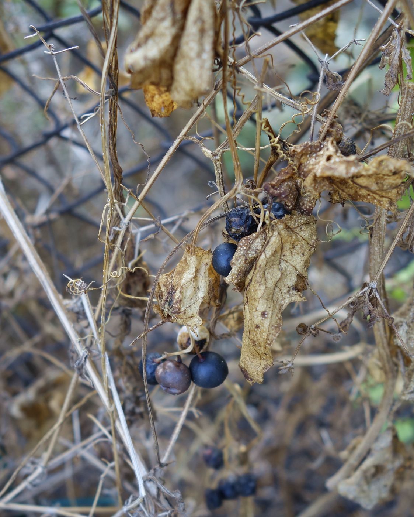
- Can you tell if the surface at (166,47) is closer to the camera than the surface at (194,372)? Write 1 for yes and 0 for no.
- 1
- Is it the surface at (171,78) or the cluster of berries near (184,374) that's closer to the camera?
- The surface at (171,78).
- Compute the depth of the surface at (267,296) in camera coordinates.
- 13.1 centimeters.
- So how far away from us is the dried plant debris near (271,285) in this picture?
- 13.1 centimeters.
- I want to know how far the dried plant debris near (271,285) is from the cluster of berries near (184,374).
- 3.4 centimeters.
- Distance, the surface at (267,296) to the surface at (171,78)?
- 4.7 centimeters.
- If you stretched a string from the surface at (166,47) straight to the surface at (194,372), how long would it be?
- 7.4 centimeters.
